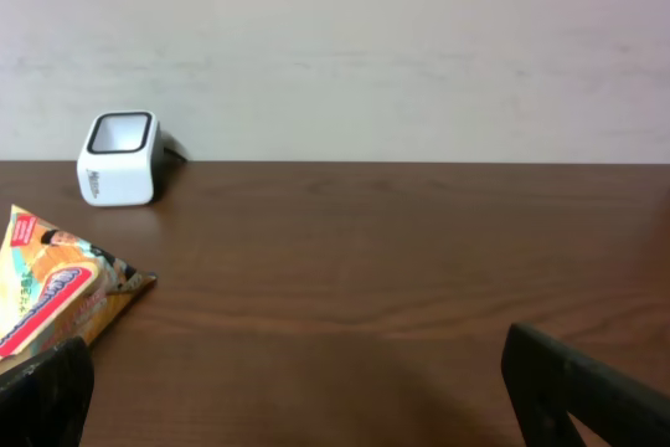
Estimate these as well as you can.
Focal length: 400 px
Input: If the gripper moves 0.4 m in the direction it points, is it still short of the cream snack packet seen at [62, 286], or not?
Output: nope
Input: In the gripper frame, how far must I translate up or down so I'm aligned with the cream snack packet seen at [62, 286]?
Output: down 0.088 m
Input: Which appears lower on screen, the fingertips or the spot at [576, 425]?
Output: the spot at [576, 425]
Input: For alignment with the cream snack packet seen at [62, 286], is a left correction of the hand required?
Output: yep
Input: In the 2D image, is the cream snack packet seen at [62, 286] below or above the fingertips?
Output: above
